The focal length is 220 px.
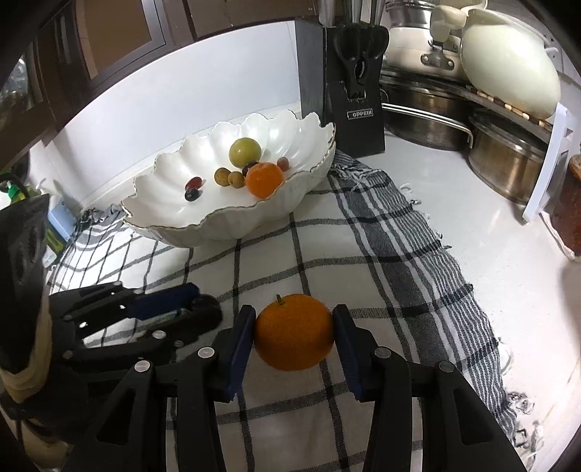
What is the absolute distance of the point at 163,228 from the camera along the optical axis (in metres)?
0.157

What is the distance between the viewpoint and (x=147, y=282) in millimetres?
217

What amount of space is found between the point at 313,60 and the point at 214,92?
0.212 metres

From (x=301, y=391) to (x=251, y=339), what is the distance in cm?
6.1

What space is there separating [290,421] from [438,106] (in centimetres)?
42.8

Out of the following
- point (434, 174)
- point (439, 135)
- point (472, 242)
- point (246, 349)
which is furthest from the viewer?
point (439, 135)

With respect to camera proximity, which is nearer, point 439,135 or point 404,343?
point 404,343

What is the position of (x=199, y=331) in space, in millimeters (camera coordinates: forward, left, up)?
(129, 61, -53)

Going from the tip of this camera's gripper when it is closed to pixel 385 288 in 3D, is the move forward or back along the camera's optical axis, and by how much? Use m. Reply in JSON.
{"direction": "forward", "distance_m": 0.037}

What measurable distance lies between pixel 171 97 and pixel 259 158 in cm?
23.5

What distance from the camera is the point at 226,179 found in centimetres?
28.6

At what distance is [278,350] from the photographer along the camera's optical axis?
0.101 m

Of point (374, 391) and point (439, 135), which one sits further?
point (439, 135)

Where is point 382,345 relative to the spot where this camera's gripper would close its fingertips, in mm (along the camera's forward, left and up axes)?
(9, -61, -30)

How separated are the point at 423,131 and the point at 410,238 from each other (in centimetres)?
24.1

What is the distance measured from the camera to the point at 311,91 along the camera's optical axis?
0.908 ft

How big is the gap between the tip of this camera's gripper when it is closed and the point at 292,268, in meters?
0.070

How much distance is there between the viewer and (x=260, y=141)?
331 mm

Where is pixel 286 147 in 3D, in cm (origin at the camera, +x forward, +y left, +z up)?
(31.0, 1.1, 15.3)

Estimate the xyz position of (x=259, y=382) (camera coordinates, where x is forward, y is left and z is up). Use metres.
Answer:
(0.136, 0.024, -0.093)

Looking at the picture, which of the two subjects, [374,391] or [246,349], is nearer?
[374,391]

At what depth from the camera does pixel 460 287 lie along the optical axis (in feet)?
0.471

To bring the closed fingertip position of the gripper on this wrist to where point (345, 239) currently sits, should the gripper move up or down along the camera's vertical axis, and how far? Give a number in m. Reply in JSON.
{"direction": "up", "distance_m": 0.047}

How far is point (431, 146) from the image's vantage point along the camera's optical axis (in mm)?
304

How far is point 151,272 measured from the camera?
0.744 ft

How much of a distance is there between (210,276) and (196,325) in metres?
0.086

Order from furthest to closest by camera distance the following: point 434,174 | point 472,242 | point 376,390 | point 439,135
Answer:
point 439,135
point 434,174
point 472,242
point 376,390
